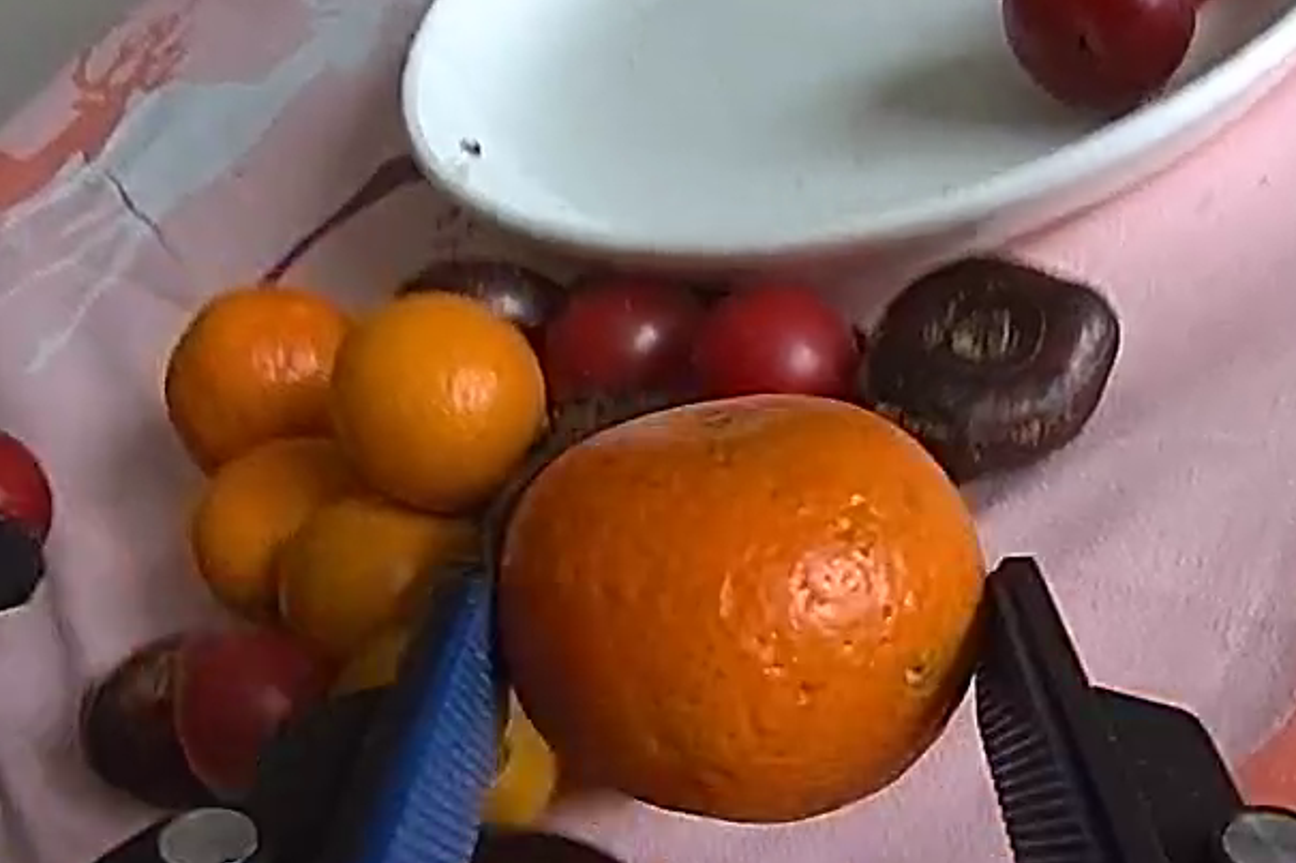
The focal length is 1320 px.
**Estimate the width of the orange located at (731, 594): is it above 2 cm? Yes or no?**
yes

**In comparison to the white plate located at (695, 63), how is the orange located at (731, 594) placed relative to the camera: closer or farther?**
closer

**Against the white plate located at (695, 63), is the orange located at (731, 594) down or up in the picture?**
down

